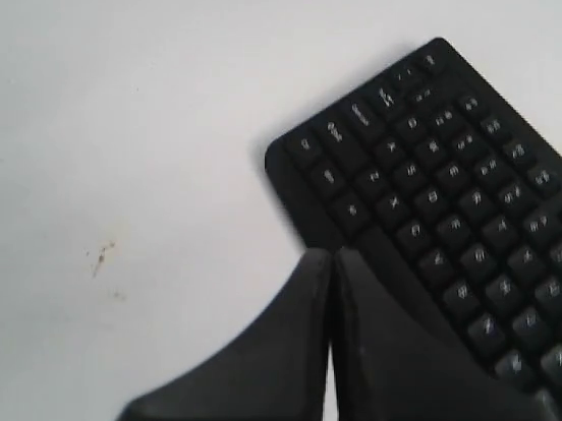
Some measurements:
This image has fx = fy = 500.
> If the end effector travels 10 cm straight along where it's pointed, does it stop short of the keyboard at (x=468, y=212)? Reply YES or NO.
YES.
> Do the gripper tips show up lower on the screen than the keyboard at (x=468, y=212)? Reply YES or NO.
YES.
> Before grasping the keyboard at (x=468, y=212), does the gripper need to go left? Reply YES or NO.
NO.
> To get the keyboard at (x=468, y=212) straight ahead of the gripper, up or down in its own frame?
Down.
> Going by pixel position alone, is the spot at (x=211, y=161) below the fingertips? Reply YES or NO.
NO.
